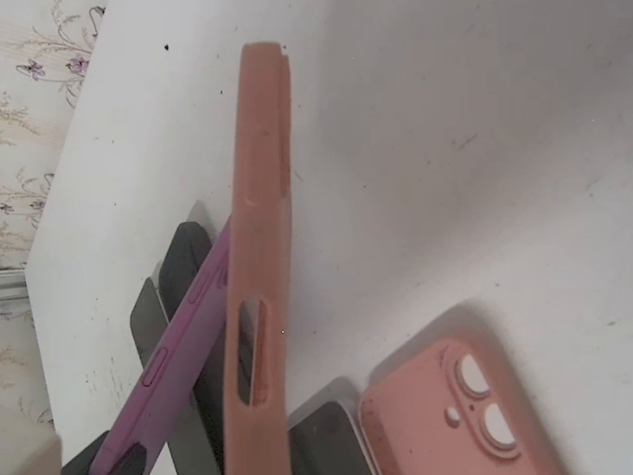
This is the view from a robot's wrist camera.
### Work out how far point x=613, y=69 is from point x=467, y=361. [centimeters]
9.9 cm

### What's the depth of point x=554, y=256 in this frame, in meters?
0.189 m

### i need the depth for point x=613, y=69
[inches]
6.8 in

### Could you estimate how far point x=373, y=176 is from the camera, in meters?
0.248 m

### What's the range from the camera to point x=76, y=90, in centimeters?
57.6 cm

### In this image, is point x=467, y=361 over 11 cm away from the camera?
Yes

